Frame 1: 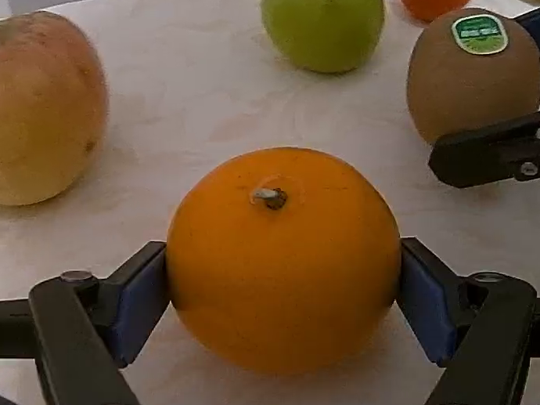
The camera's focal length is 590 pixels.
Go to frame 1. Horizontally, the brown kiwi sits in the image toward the right.
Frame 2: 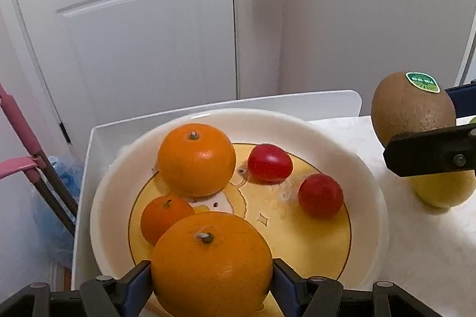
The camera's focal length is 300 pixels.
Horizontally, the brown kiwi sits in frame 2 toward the right.
